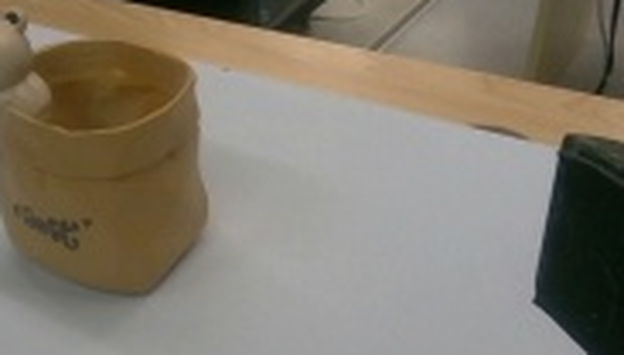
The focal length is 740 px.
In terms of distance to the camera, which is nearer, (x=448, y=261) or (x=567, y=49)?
(x=448, y=261)

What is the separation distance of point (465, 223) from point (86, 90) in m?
0.169

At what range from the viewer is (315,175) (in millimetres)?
356

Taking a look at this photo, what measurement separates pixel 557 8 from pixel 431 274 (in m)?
1.430

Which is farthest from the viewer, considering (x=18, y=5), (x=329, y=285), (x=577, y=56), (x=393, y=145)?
(x=577, y=56)

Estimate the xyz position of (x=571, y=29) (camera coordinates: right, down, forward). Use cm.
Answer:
(58.1, -33.7, 180.4)

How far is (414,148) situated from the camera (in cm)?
37.6

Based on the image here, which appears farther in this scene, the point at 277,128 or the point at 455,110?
the point at 455,110

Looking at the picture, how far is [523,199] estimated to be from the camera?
34.4 cm

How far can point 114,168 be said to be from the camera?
0.814 ft

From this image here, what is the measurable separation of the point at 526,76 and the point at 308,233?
1454 mm

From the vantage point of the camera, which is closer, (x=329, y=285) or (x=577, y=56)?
(x=329, y=285)

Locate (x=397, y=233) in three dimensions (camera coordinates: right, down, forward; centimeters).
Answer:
(3.5, 2.4, 32.2)

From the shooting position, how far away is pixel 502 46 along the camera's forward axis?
209.8 centimetres

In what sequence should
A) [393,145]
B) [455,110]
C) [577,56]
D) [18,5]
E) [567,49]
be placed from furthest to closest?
[577,56] > [567,49] > [18,5] > [455,110] > [393,145]

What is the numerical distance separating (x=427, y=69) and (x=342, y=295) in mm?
242

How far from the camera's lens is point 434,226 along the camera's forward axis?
32.6 cm

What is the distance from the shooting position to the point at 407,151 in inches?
14.74

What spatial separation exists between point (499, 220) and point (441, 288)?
0.176 ft

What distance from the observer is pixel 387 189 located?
0.349 m

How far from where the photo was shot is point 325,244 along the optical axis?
315mm

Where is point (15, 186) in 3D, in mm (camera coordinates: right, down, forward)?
(-111, 3, 266)

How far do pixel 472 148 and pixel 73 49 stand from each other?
197 millimetres
